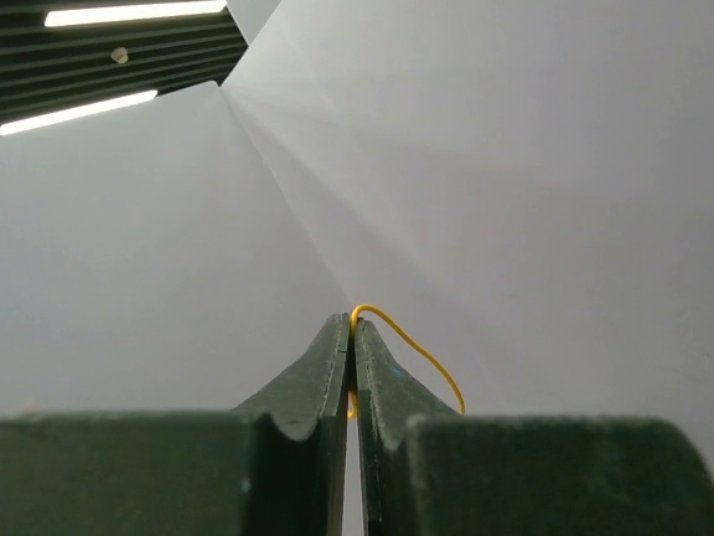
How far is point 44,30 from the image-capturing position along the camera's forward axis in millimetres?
2353

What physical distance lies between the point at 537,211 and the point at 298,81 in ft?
1.417

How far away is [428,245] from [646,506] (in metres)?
0.776

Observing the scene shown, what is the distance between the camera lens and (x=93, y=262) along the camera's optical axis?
0.696 m

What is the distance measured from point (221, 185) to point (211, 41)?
311.1cm

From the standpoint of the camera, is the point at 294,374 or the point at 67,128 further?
the point at 67,128

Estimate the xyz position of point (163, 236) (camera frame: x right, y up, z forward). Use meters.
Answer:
(-0.311, 0.051, 0.778)

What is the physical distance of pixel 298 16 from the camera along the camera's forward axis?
723 mm

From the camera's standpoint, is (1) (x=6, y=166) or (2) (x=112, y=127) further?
(2) (x=112, y=127)

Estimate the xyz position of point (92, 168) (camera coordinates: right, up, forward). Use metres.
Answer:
(-0.401, 0.151, 0.732)

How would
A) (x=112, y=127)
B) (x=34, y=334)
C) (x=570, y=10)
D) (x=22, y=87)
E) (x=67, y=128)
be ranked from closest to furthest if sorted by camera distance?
(x=570, y=10)
(x=34, y=334)
(x=67, y=128)
(x=112, y=127)
(x=22, y=87)

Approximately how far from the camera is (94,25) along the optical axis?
8.435 ft

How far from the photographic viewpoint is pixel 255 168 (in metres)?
0.943

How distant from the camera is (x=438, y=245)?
785 millimetres

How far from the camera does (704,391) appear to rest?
65.0 cm

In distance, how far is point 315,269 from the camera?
38.28 inches

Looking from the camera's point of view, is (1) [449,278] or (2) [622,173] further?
(1) [449,278]

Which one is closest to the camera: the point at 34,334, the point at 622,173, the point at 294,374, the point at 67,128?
the point at 294,374

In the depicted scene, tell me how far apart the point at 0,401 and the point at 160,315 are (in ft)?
0.735

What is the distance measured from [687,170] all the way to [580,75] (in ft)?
0.505

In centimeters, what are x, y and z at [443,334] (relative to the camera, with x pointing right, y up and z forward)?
(15.7, -12.1, 88.9)

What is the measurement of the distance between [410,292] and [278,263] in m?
0.253

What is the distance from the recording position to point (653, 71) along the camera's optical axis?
0.490 meters
